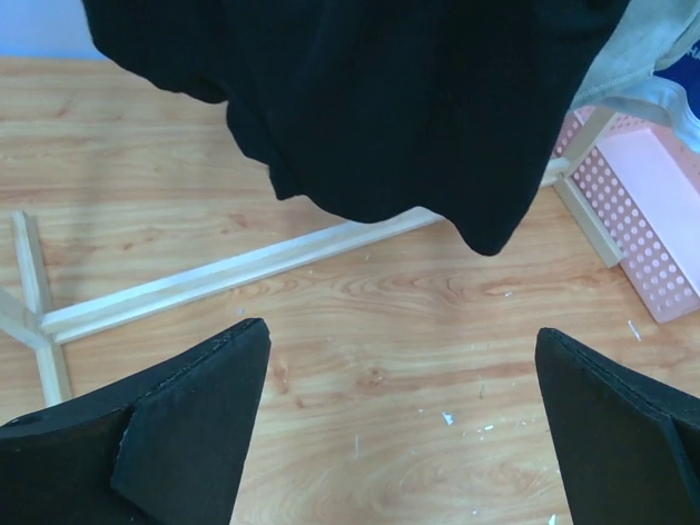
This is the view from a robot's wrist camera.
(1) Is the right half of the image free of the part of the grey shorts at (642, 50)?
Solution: no
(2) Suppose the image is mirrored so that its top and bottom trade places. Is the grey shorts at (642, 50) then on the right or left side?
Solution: right
